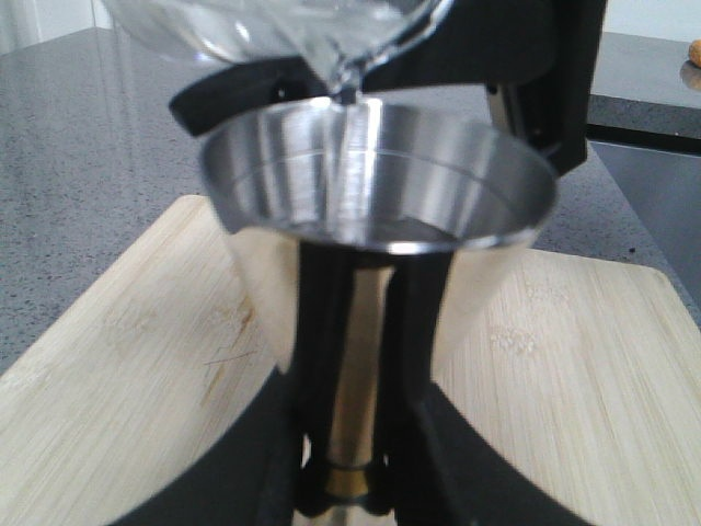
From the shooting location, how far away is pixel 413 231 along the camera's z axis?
0.305 feet

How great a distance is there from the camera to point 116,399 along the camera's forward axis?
18.9 centimetres

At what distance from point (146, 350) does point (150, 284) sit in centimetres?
4.4

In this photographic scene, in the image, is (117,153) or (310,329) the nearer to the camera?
(310,329)

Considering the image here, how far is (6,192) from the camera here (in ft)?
1.116

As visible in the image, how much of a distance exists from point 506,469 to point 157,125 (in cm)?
45.0

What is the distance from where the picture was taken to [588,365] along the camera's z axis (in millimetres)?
228

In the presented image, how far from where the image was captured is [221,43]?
0.096m

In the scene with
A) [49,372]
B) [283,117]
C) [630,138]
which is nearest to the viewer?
[283,117]

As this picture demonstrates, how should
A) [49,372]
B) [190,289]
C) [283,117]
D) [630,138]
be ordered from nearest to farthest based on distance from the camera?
1. [283,117]
2. [49,372]
3. [190,289]
4. [630,138]

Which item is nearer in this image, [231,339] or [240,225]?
[240,225]

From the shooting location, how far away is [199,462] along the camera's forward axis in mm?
74

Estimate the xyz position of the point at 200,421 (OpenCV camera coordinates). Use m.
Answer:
(-0.051, 0.061, 0.185)

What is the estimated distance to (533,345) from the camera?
23.6 centimetres

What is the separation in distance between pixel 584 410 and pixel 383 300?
17.8 centimetres

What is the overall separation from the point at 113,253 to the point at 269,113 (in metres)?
0.241

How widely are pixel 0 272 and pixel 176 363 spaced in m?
0.131

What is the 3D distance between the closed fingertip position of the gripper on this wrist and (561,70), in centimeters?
8.8

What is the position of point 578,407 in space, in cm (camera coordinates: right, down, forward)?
(8.7, 6.3, 20.8)

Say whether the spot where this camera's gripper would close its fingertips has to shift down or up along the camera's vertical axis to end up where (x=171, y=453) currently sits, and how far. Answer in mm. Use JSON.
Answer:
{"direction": "down", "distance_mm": 35}

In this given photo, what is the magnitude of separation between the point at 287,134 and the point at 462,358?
16.1cm

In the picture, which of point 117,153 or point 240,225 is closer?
point 240,225

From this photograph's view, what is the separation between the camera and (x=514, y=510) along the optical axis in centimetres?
6.5

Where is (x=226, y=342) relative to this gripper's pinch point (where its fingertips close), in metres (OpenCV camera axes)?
(-0.050, 0.008, 0.103)

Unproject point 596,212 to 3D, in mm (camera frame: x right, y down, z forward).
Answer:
(182, -21, 403)

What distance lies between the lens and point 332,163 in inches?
3.70

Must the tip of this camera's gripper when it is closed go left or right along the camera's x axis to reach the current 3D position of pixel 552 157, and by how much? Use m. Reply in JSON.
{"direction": "right", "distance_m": 0.052}
